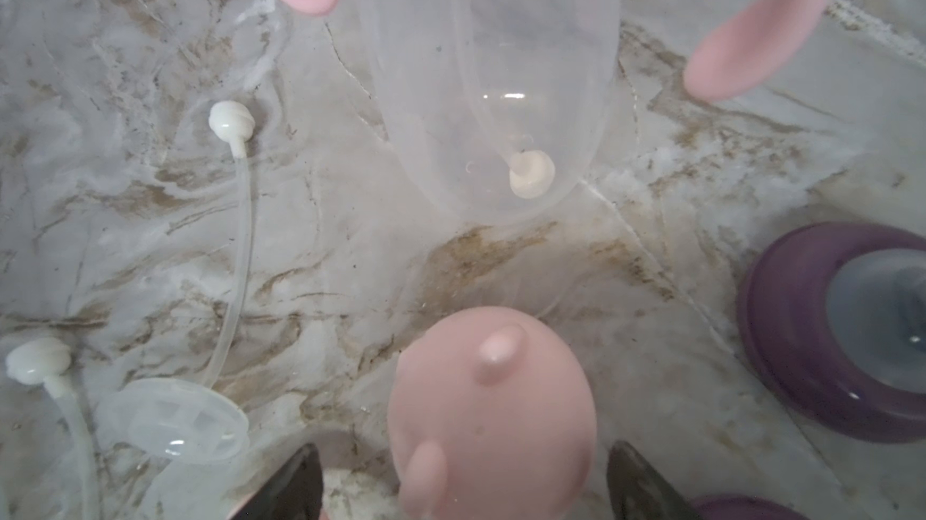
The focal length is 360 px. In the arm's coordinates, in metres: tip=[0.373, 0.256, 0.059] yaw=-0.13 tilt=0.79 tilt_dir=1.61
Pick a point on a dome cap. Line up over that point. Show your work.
Dome cap: at (494, 428)
Going straight down, the gripper lands at: (468, 462)
Error right in the picture ≈ 0.008 m
Error up in the picture ≈ 0.008 m
Picture right, in the arm's axes = (cos(yaw), sin(yaw)) = (cos(-0.13), sin(-0.13)) = (0.992, -0.130)
Picture up, in the arm's axes = (-sin(yaw), cos(yaw)) = (0.130, 0.992)
Move = error right × picture right + error up × picture up = 0.008 × (0.992, -0.130) + 0.008 × (0.130, 0.992) = (0.009, 0.007) m
New position = tip + move = (0.373, 0.256) + (0.009, 0.007) = (0.382, 0.263) m
Distance to move = √(0.009² + 0.007²) = 0.011 m
Lined up before moving (within 0.02 m)? 0.011 < 0.02, so yes
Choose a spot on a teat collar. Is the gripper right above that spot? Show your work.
Teat collar: at (788, 327)
Going straight down, the gripper lands at: (468, 462)
Error right in the picture ≈ 0.100 m
Error up in the picture ≈ 0.035 m
Picture right, in the arm's axes = (cos(yaw), sin(yaw)) = (cos(-0.13), sin(-0.13)) = (0.992, -0.130)
Picture up, in the arm's axes = (-sin(yaw), cos(yaw)) = (0.130, 0.992)
Move = error right × picture right + error up × picture up = 0.100 × (0.992, -0.130) + 0.035 × (0.130, 0.992) = (0.104, 0.022) m
New position = tip + move = (0.373, 0.256) + (0.104, 0.022) = (0.477, 0.278) m
Distance to move = √(0.104² + 0.022²) = 0.106 m
Lined up (within 0.02 m)? 0.106 ≥ 0.02, so no
